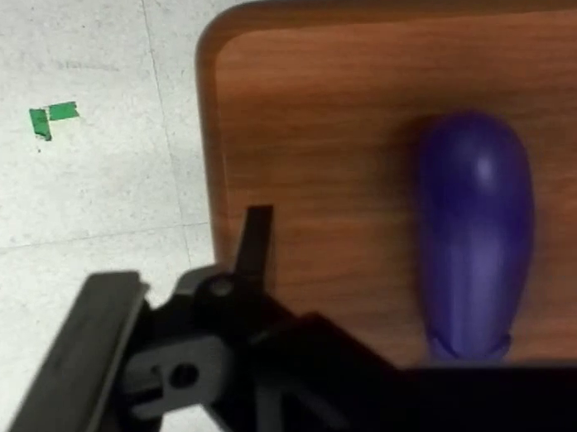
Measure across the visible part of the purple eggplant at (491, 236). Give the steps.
Real size ≈ 3.1 cm
Edge pixels: (420, 236), (532, 236)
Apparent size = 532 - 420 = 112 px
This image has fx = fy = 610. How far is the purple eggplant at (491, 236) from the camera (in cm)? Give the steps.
Depth = focal length · real size / apparent size = 610 · 3.1 / 112 = 16.9 cm
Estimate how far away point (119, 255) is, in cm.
101.1
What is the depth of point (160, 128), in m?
0.959
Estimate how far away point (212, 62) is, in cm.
17.1
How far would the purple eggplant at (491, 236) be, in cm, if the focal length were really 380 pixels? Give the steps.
Depth = focal length · real size / apparent size = 380 · 3.1 / 112 = 10.5 cm
